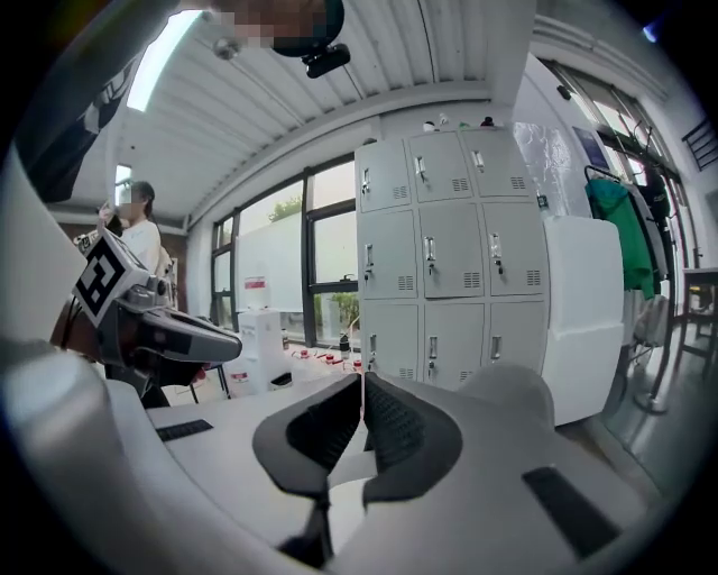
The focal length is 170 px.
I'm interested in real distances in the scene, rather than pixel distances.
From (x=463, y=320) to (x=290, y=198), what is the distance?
254.3 cm

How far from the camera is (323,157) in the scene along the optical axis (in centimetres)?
182.1

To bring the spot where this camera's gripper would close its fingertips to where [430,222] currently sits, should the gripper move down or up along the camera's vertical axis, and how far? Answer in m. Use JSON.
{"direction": "up", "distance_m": 0.368}

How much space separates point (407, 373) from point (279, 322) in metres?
1.367

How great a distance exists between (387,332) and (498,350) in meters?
0.539

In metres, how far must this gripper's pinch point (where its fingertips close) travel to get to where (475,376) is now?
0.550

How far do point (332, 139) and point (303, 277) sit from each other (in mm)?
1648

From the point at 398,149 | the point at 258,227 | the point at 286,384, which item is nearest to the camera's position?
the point at 398,149

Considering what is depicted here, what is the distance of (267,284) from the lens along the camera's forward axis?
60.75 inches

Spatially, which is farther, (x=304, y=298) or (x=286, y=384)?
(x=304, y=298)

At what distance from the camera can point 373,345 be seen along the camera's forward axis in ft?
2.799

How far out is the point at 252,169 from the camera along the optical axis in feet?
6.194

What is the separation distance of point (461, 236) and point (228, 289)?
11.870 ft

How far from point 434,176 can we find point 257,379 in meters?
2.137

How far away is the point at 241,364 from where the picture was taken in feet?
4.913

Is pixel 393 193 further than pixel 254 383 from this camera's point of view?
No

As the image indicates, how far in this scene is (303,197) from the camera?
6.468 ft

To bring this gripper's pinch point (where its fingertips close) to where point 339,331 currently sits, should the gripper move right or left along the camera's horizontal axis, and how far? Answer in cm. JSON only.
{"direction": "left", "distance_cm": 24.8}

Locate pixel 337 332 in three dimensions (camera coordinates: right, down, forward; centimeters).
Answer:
(-28.4, 51.1, 193.7)

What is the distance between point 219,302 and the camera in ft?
9.618

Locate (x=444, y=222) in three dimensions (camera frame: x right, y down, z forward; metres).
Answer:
(0.390, -0.311, 0.716)

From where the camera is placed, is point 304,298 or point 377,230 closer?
point 377,230

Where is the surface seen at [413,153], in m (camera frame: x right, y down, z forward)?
(0.284, -0.743, 0.758)

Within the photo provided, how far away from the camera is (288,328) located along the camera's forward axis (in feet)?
7.171

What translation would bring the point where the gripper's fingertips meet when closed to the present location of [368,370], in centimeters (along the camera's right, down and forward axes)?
(4.5, 37.9, 75.0)

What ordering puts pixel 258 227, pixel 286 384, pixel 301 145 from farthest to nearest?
pixel 258 227 → pixel 301 145 → pixel 286 384

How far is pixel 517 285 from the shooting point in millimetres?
595
